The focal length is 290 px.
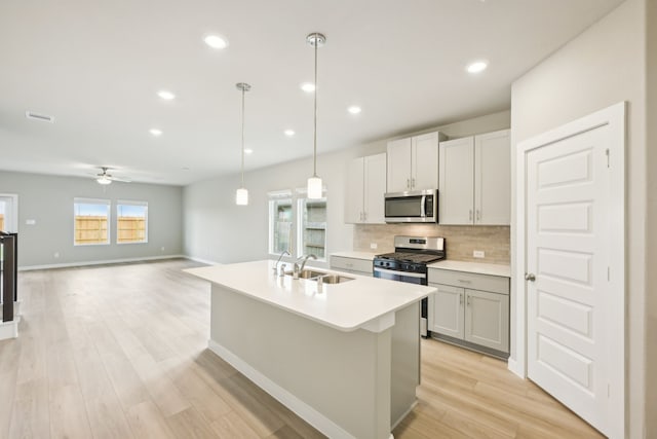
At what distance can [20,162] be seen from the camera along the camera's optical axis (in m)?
6.41

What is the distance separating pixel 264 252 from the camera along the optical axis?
23.0 feet

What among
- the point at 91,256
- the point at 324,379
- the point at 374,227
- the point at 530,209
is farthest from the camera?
the point at 91,256

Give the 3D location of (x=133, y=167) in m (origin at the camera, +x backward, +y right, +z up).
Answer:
(-6.91, -4.65, 1.25)

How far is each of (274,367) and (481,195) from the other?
2.81 m

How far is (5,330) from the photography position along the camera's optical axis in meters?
3.41

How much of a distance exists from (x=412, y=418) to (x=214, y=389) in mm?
1615

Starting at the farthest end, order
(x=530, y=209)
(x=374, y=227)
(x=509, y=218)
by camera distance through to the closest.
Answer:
(x=374, y=227) → (x=509, y=218) → (x=530, y=209)

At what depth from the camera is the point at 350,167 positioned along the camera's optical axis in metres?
4.63

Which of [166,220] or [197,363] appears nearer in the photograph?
[197,363]

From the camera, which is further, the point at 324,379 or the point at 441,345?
the point at 441,345

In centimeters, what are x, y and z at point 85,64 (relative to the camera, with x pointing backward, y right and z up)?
(-241, -203, 129)

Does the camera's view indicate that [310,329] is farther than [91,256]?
No

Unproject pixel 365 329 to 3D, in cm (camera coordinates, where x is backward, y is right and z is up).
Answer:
(-173, 22, -66)

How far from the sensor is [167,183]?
32.8 feet

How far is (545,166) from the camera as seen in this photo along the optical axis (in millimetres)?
2377

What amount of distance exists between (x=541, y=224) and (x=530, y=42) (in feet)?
4.63

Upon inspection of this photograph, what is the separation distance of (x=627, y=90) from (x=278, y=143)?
4.14 m

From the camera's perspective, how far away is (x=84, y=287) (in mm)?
6043

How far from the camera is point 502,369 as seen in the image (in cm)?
277

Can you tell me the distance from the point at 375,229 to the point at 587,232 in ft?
9.59

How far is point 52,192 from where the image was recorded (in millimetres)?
8156

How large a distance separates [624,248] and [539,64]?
62.8 inches
